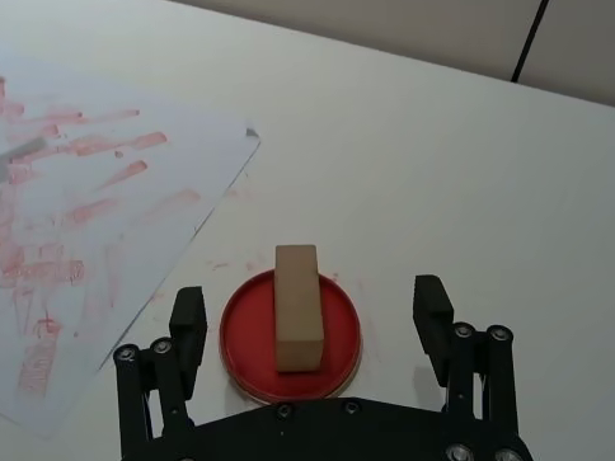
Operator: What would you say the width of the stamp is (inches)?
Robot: 0.8 inches
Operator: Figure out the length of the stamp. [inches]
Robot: 2.2 inches
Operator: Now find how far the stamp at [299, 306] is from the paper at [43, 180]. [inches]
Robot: 7.4 inches
